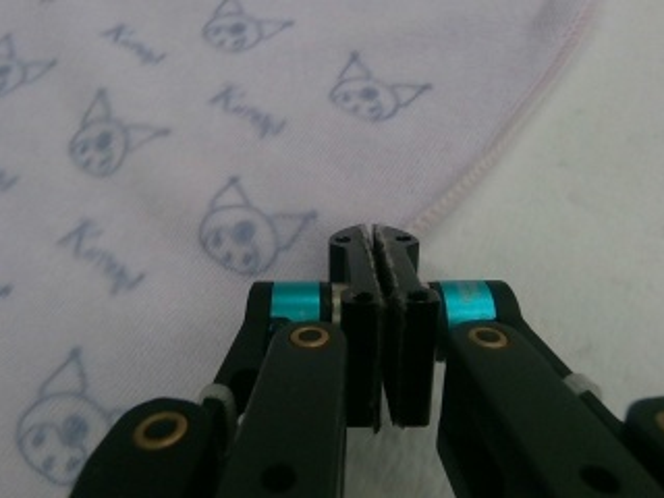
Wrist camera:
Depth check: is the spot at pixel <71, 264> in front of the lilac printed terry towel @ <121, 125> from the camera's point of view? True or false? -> True
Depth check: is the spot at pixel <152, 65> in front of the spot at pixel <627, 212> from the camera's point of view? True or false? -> False
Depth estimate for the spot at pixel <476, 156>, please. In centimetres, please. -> 13.2 cm
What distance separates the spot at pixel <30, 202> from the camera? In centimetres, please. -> 12.7 cm
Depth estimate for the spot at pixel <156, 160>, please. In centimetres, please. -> 13.3 cm
